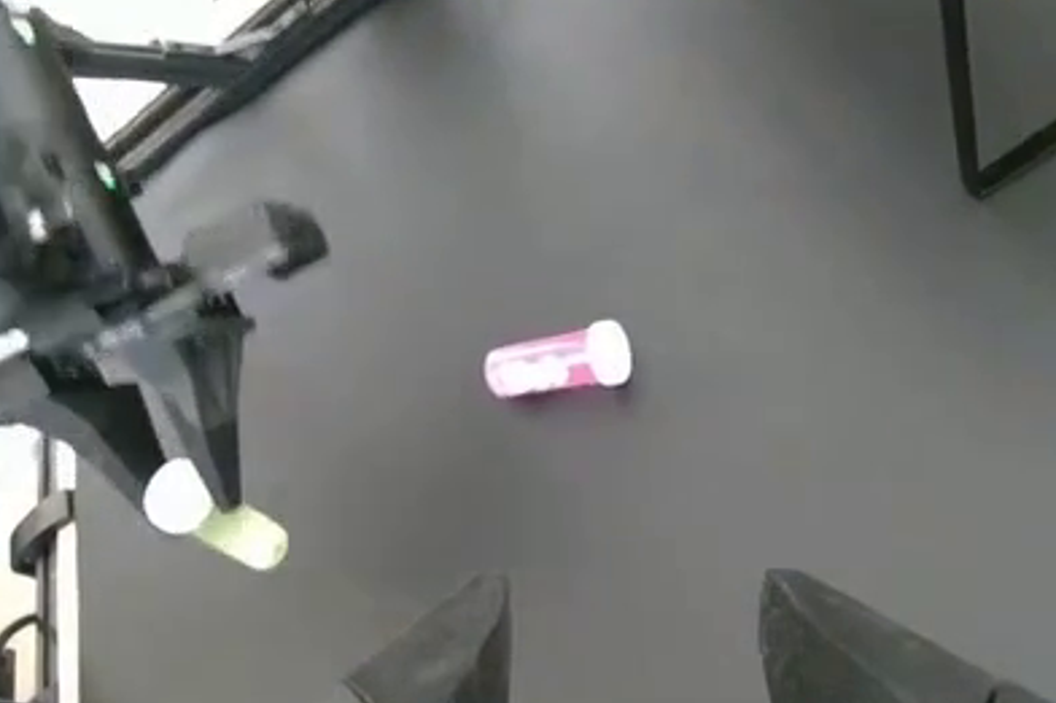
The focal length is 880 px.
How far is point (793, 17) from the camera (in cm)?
42.9
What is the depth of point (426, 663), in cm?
7.7
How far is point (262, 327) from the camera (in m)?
0.531
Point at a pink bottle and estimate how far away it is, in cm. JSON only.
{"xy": [580, 359], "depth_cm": 37.5}
